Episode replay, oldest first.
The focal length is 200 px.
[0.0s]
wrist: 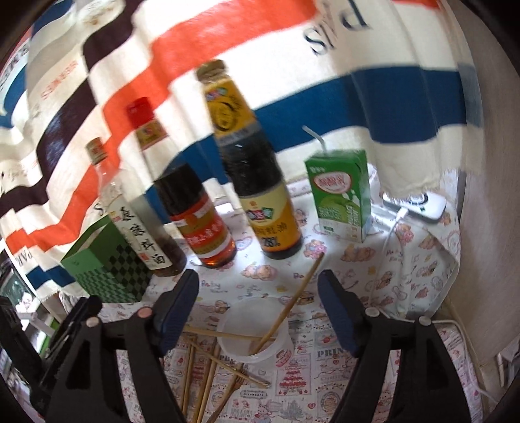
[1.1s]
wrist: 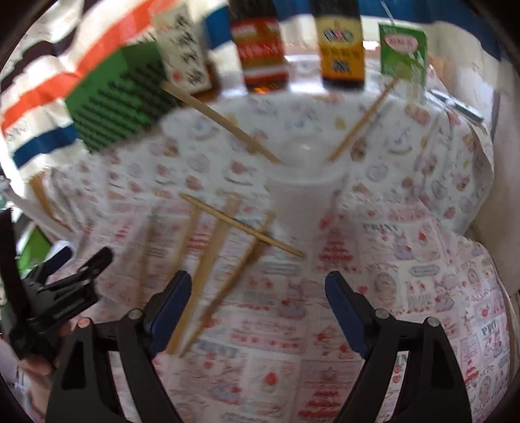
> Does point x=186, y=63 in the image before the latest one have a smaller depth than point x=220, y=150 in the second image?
Yes
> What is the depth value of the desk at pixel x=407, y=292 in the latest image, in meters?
~0.156 m
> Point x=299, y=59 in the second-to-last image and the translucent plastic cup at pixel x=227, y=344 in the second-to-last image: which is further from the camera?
The translucent plastic cup at pixel x=227, y=344 in the second-to-last image
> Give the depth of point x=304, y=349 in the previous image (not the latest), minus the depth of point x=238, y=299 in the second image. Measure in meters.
0.073 m
